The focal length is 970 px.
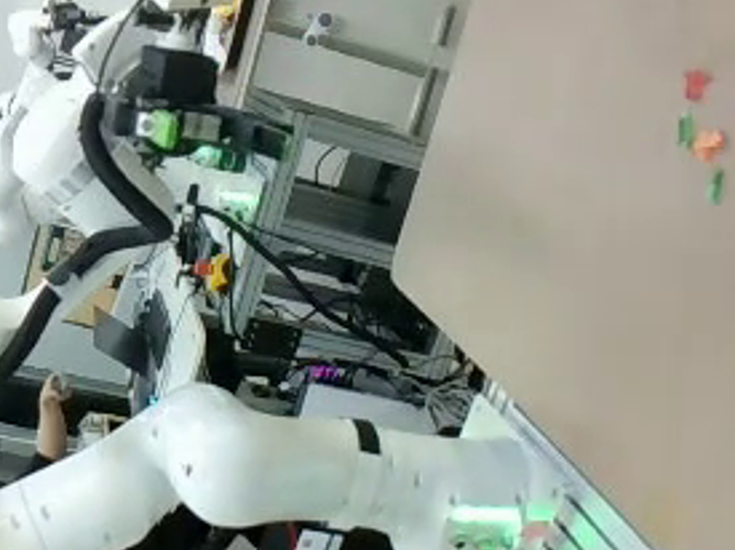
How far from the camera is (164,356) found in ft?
8.778

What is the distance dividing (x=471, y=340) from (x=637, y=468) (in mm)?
292

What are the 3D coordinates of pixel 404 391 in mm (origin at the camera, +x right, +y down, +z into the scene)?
(101, 299, 2521)

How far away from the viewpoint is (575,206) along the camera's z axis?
0.796 metres

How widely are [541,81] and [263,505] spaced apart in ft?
1.538

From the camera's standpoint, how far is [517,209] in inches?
35.03

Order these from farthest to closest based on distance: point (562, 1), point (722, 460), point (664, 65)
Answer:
point (562, 1) > point (664, 65) > point (722, 460)

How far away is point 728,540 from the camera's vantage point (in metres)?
0.551

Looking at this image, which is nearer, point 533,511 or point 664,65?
point 664,65

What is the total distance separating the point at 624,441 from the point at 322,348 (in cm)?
183.0

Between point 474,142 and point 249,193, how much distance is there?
1410mm

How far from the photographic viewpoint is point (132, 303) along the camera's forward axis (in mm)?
3216

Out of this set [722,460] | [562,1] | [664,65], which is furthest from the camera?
[562,1]

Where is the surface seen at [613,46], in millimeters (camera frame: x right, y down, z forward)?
(209, -190, 785)

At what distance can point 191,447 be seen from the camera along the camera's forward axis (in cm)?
84.5

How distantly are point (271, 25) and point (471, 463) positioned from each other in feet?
5.100

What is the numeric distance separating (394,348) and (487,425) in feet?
4.472

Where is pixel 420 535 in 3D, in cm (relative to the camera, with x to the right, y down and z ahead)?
(5.9, 26.3, 96.7)

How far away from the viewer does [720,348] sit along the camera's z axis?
600 mm

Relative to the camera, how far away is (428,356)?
8.093ft

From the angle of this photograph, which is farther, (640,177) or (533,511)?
(533,511)

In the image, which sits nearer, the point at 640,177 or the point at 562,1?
the point at 640,177

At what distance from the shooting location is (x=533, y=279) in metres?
0.839
